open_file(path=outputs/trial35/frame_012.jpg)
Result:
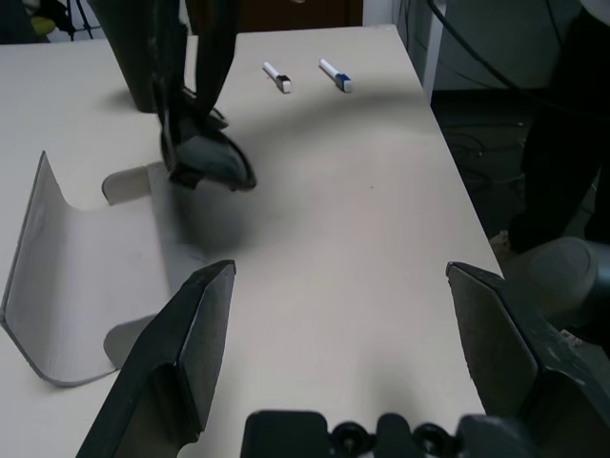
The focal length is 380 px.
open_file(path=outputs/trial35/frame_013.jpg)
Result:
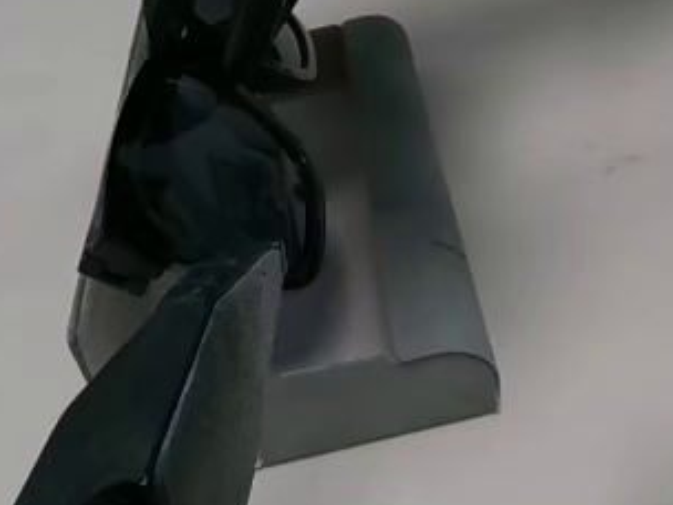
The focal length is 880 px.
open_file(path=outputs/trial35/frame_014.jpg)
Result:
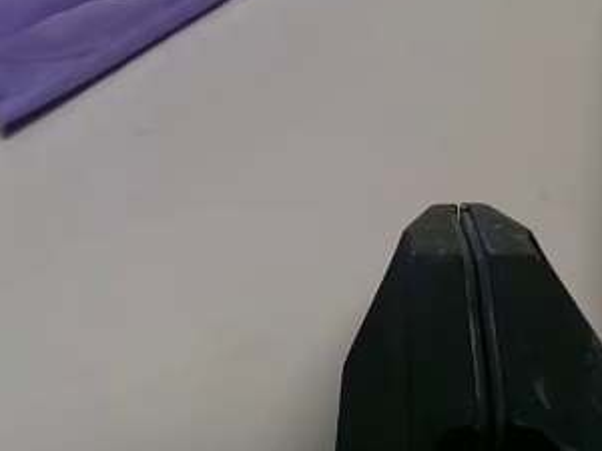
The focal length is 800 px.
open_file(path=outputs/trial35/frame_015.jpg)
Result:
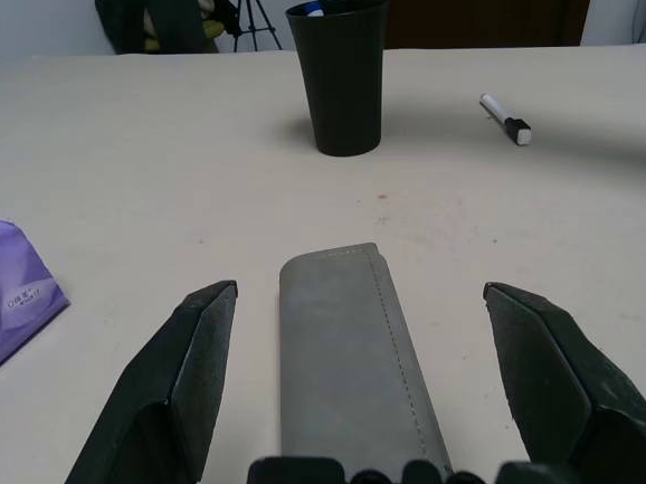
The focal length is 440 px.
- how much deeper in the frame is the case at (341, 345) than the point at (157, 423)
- about 109 millimeters
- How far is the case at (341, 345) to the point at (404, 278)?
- about 82 millimeters
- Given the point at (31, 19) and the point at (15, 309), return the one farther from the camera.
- the point at (31, 19)
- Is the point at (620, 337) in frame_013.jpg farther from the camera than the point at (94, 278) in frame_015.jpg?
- no
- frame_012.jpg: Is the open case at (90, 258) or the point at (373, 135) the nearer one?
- the open case at (90, 258)
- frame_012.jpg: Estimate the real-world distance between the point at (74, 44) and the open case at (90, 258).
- about 685 millimeters
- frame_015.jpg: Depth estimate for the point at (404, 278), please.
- about 252 millimeters
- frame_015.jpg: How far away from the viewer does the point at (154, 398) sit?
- about 73 millimeters
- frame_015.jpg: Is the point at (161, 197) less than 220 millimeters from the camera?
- no
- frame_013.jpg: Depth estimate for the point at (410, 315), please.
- about 197 millimeters
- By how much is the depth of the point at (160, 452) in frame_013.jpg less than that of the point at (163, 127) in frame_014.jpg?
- 128 millimeters
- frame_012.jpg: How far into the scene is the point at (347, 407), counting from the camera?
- about 160 millimeters
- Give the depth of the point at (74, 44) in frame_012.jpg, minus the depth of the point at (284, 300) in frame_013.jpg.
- 506 millimeters
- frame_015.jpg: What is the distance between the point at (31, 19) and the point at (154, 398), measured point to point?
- about 1731 millimeters
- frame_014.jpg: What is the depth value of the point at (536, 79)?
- about 204 millimeters
